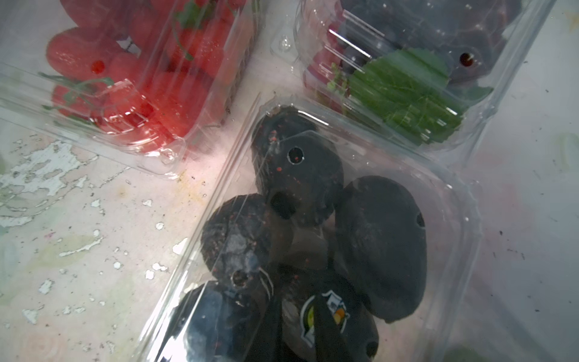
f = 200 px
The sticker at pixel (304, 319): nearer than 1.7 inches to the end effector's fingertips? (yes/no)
Yes

